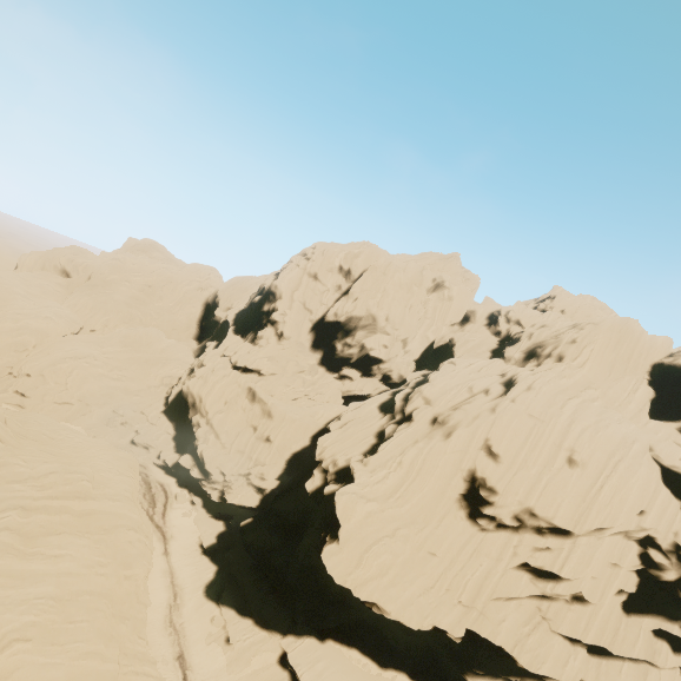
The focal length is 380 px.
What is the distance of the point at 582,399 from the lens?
111 ft

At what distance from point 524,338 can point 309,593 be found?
3640 cm

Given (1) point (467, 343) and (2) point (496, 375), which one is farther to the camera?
(1) point (467, 343)

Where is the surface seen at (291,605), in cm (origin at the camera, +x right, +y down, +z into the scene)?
(-496, 2673, 3701)

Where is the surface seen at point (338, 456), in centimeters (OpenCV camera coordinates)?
(-21, 1167, 3732)

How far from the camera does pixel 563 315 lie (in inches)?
2247

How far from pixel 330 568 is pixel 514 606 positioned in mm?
15479

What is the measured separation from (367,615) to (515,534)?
18.6 metres

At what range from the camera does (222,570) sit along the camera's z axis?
41.4 metres

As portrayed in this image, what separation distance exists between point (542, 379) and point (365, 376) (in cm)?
2682

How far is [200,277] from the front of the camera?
3117 inches

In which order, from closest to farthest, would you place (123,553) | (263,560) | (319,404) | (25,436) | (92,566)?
(92,566)
(123,553)
(25,436)
(263,560)
(319,404)

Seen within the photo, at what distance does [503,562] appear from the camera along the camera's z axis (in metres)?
29.1

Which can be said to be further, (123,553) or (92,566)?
(123,553)

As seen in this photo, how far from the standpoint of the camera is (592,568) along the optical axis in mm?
28798

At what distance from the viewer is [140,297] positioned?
70475mm

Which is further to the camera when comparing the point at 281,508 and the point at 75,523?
the point at 281,508

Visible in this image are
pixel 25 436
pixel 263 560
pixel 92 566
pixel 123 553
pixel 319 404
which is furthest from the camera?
pixel 319 404

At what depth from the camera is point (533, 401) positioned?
3283 cm

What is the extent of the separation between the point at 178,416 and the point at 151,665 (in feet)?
98.4

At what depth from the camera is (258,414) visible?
46.8m

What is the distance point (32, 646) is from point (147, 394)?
39.1 metres

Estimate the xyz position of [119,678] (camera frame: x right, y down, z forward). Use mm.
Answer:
(-15293, 23375, 25002)
